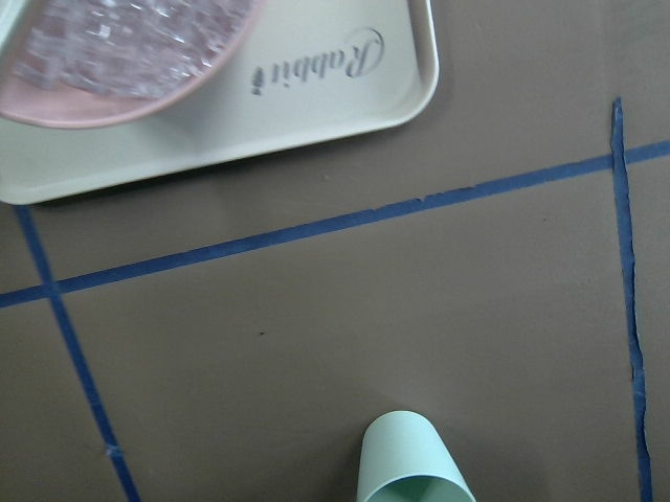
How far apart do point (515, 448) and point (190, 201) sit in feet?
1.01

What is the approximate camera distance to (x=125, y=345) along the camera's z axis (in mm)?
357

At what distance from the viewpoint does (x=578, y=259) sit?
13.53 inches

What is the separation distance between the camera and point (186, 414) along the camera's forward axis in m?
0.37

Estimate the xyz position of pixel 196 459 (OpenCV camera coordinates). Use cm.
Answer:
(-10.9, 16.1, 38.1)

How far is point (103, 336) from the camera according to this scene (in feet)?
1.17

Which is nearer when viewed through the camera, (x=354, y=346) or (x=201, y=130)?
(x=201, y=130)

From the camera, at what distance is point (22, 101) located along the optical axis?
8.82 inches

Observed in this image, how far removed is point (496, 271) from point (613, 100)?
0.442 feet

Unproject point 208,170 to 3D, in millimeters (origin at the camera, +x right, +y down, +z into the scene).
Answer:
(-85, -56, 327)

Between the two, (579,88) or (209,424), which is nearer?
(579,88)

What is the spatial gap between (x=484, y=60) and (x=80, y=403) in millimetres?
378

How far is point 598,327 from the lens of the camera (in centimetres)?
35.6

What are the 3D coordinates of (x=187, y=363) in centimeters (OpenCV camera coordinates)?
(-10.9, 8.1, 36.1)

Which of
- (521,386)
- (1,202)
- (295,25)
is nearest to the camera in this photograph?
(295,25)

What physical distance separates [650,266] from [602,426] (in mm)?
130

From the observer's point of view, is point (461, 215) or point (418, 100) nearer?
point (418, 100)

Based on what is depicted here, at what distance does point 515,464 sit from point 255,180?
0.30 meters

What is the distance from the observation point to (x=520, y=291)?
34.9 centimetres

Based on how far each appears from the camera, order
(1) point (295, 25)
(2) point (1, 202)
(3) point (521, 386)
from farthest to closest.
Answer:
1. (3) point (521, 386)
2. (2) point (1, 202)
3. (1) point (295, 25)

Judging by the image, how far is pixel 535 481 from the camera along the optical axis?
38.7cm

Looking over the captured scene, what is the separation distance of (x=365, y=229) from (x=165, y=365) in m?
0.18

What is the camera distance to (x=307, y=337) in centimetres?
35.7
